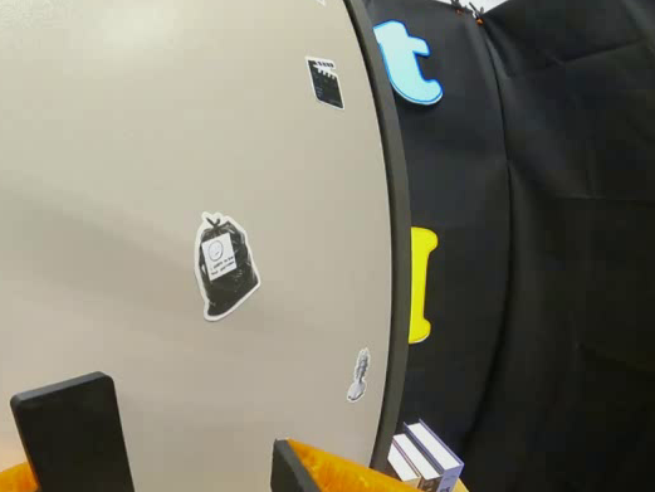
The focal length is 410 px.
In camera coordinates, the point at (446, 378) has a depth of 101.3 centimetres.
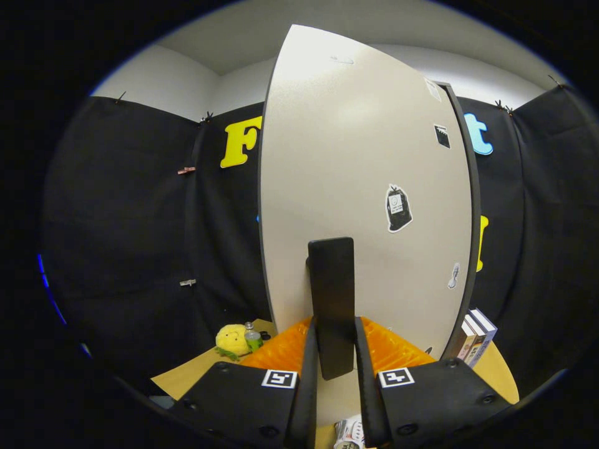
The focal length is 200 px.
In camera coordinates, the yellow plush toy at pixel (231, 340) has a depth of 60.0 centimetres.
